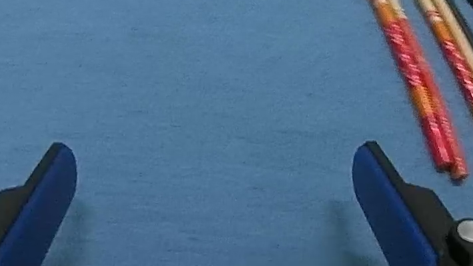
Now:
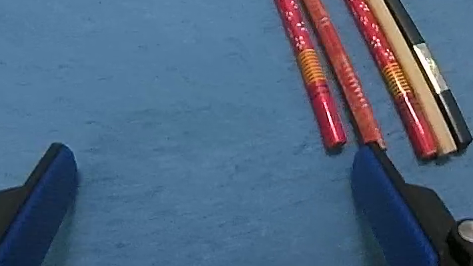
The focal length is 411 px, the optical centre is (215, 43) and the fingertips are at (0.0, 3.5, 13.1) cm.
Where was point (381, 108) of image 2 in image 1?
[469, 138]
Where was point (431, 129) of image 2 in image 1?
out of view
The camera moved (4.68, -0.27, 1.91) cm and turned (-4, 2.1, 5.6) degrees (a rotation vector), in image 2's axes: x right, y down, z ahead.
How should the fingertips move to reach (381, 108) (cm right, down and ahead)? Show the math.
In image 1: (469, 138)
Lens distortion: too large to triangulate
Depth by eye: about 12.7 cm
Right of the camera: about 5.5 cm
Down from the camera: about 2.1 cm
Offset = (right, down, depth) - fingertips = (5.5, 2.1, 12.7) - (0.0, 3.5, 13.1) = (5.5, -1.4, -0.4) cm
Would the fingertips close on that exact spot? no
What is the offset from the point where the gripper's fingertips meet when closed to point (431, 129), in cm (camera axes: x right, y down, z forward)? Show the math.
In image 1: out of view, so can't triangulate
Depth by eye: about 11.6 cm
Right of the camera: about 6.9 cm
Down from the camera: about 2.7 cm
Offset = (right, down, depth) - fingertips = (6.9, 2.7, 11.6) - (0.0, 3.5, 13.1) = (6.9, -0.8, -1.5) cm
Would the fingertips close on that exact spot? no
